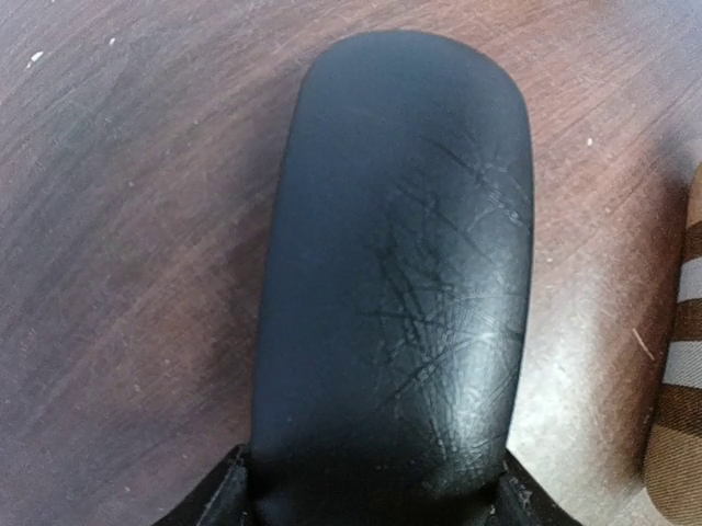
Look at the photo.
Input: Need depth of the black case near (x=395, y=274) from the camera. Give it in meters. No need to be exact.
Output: 0.07 m
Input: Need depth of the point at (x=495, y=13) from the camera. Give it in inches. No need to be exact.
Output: 5 in
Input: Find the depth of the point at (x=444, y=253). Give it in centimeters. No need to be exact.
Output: 7 cm
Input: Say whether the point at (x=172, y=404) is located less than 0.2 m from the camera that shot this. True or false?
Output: true
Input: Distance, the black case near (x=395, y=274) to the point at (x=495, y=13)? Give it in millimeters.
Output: 137 mm
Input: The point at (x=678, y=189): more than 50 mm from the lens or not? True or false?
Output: true
